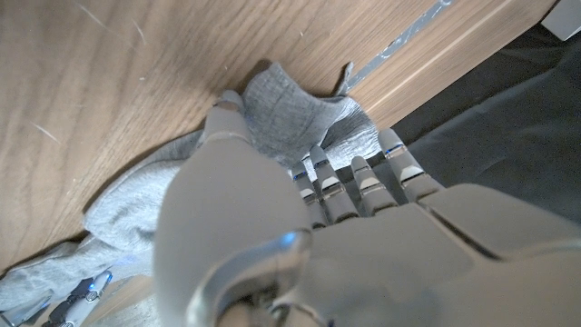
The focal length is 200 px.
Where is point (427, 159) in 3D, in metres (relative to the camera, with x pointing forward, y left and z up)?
(0.390, -0.263, 0.025)

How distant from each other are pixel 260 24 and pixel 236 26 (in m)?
0.013

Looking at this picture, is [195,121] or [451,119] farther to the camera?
[451,119]

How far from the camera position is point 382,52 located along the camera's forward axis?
7.34 inches

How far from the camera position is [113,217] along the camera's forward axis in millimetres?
167

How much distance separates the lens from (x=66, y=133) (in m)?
0.109

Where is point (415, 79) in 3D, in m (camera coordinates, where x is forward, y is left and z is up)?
(0.278, -0.172, 0.119)

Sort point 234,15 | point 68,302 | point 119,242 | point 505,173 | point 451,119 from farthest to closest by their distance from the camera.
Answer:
point 451,119 > point 505,173 > point 68,302 > point 119,242 > point 234,15

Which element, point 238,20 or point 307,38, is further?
point 307,38

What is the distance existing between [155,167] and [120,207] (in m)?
0.050

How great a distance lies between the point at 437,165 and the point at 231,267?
17.49 inches

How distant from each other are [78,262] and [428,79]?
0.469m

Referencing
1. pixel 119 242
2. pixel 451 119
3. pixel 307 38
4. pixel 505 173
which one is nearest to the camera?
pixel 307 38

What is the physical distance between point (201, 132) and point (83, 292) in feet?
0.785

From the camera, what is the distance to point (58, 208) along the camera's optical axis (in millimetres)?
153

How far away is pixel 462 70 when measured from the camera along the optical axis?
1.127 feet

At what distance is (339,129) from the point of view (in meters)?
0.232

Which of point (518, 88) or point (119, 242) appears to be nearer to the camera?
point (119, 242)

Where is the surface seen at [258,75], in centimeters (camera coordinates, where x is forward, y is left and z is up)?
(13.0, 2.1, 5.8)

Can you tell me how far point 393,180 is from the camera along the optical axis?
41.6 centimetres

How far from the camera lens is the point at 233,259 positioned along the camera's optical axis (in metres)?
0.045

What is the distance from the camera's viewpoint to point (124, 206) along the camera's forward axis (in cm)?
16.4

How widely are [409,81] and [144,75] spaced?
300mm
